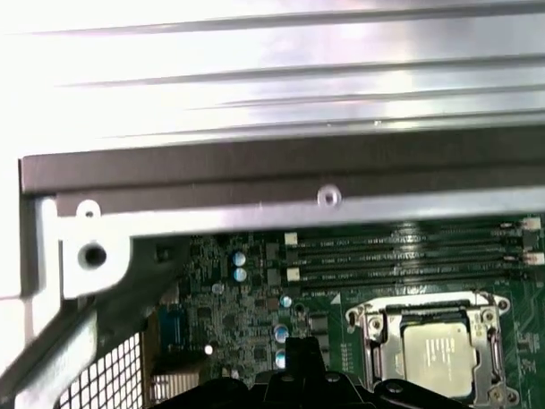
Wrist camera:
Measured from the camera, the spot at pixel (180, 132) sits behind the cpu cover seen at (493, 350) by 2 inches.
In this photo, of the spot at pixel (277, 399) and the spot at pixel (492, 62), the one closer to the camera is the spot at pixel (277, 399).
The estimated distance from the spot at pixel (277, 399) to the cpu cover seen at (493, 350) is 7 inches.
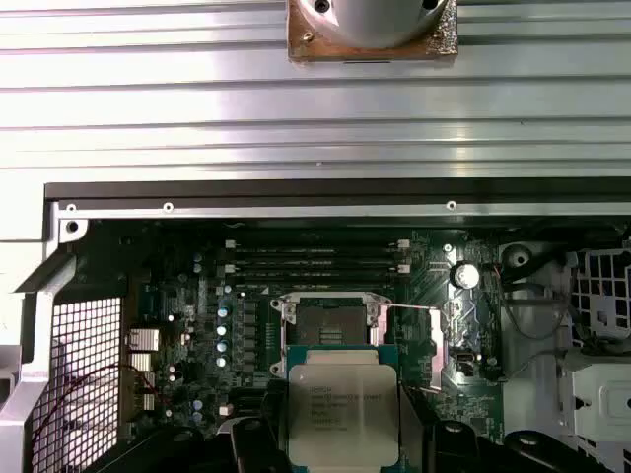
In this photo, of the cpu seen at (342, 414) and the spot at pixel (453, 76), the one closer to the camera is the cpu seen at (342, 414).
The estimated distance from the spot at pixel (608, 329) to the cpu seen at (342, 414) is 10 inches.
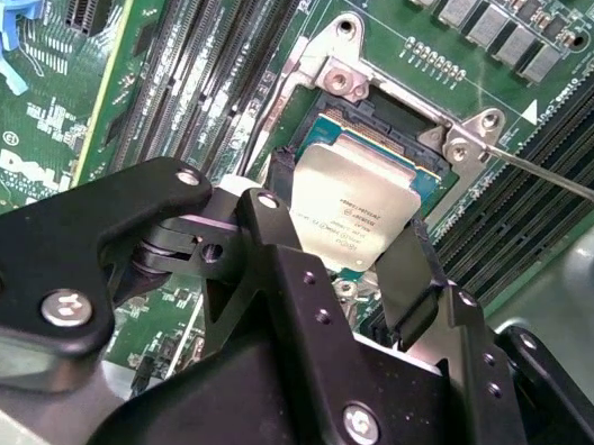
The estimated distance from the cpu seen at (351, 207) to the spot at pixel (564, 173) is 3 inches.
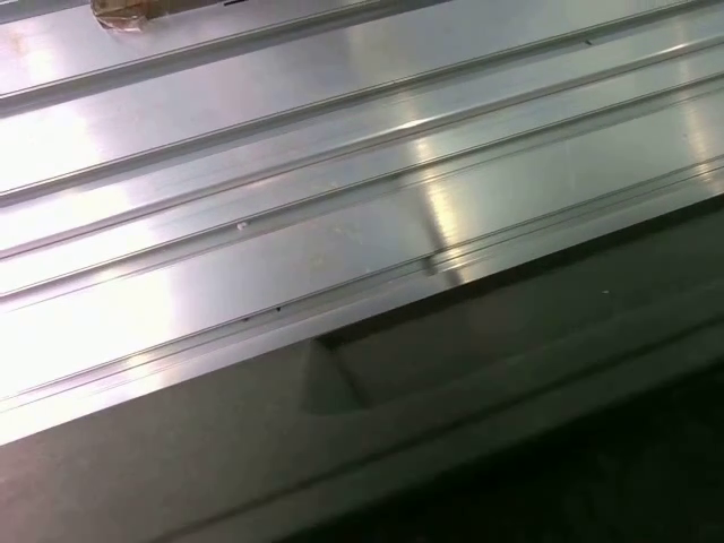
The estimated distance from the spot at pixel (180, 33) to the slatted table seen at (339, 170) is 4 inches.
